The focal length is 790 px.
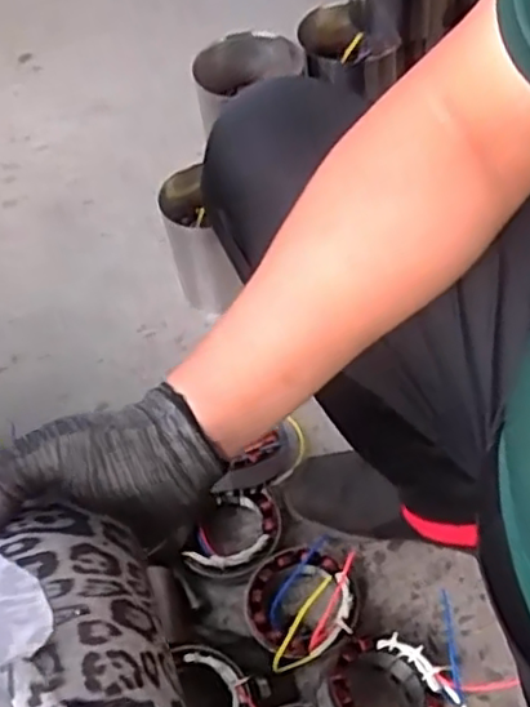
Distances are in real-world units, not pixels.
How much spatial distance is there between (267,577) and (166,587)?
0.106 meters

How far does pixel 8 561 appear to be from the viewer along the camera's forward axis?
0.382m

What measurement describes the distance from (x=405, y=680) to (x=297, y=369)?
43.9 centimetres

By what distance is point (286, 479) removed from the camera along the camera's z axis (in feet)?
2.902

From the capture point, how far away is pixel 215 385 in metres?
0.448

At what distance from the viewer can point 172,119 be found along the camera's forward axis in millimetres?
1601

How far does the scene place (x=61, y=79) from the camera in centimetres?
152.1

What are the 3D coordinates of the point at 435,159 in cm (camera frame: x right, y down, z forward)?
(9.2, -10.4, 42.8)

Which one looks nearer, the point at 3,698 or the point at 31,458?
the point at 3,698

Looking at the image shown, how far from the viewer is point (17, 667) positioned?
0.317m

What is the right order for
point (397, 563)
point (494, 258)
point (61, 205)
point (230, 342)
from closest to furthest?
point (230, 342), point (494, 258), point (397, 563), point (61, 205)

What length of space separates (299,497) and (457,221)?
19.57 inches

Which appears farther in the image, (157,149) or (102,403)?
(157,149)

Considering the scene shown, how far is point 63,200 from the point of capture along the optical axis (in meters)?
1.263

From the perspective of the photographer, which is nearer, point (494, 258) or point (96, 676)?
point (96, 676)

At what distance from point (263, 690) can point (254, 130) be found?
523 millimetres

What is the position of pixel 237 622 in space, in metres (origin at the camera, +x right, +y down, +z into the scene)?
(-0.029, 0.288, 0.824)

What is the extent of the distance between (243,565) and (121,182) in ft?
2.315

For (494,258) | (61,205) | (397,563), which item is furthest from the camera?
(61,205)

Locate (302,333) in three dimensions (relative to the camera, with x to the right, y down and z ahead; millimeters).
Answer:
(22, -11, 450)

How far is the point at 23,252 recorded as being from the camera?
4.013ft

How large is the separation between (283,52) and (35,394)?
51.1 centimetres

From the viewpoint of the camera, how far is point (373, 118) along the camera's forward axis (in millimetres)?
462
